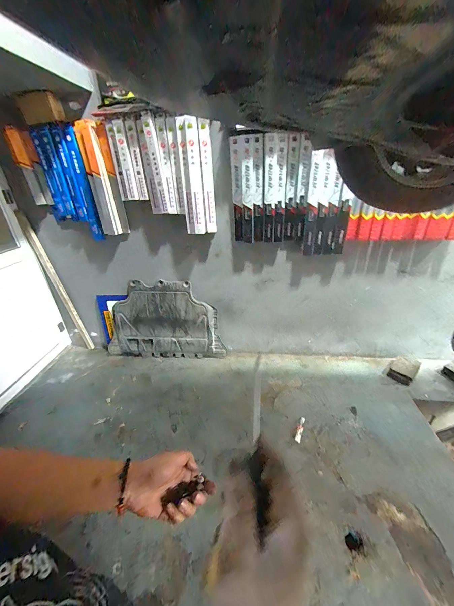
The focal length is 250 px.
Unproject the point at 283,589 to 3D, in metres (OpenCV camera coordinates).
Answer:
(0.241, 1.226, 1.055)

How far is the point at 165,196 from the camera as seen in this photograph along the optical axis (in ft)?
5.56

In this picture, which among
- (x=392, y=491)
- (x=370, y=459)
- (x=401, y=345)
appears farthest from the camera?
(x=401, y=345)

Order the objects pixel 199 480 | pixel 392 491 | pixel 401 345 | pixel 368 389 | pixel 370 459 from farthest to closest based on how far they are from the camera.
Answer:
pixel 401 345, pixel 368 389, pixel 370 459, pixel 392 491, pixel 199 480

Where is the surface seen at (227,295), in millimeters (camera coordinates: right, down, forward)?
(1, -62, 2099)

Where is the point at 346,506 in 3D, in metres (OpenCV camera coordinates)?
(0.615, 1.047, 1.270)

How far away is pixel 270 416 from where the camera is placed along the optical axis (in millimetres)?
1779

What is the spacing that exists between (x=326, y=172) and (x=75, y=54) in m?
1.51

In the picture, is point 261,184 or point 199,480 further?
point 261,184

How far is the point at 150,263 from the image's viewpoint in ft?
6.69

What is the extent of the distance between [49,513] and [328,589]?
127.8 centimetres

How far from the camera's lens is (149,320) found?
222.4cm

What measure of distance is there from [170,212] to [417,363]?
2.34 m

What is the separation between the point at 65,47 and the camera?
1.098 feet

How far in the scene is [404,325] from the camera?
2.12 meters

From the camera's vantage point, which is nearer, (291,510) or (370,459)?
(291,510)

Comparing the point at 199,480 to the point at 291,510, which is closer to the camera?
the point at 199,480

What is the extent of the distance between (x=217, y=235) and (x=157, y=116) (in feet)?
2.63

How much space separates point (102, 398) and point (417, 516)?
80.29 inches

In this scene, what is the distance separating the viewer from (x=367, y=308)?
6.841 feet

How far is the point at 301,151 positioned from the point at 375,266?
1000 millimetres

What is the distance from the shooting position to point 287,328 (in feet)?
7.48

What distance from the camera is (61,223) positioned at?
1952 millimetres
